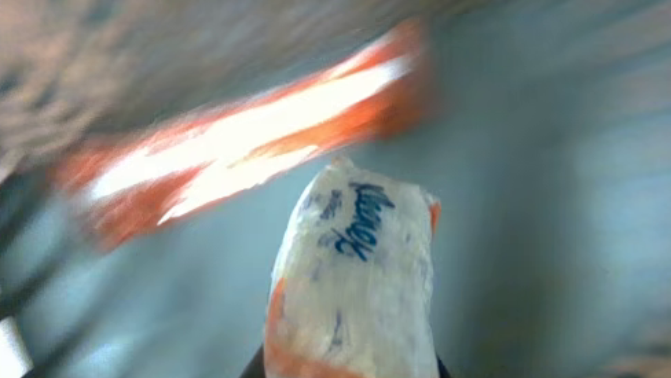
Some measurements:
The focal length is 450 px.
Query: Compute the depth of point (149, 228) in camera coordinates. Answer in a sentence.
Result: From the lens, point (149, 228) is about 27.0 cm away.
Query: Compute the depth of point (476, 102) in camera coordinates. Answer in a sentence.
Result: From the lens, point (476, 102) is about 31.3 cm away.
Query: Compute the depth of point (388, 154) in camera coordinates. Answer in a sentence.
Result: From the lens, point (388, 154) is about 30.8 cm away.
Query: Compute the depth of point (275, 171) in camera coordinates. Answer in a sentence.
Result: From the lens, point (275, 171) is about 28.7 cm away.
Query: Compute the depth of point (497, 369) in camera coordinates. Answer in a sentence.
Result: From the lens, point (497, 369) is about 28.4 cm away.
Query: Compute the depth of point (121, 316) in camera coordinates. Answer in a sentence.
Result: From the lens, point (121, 316) is about 26.3 cm away.
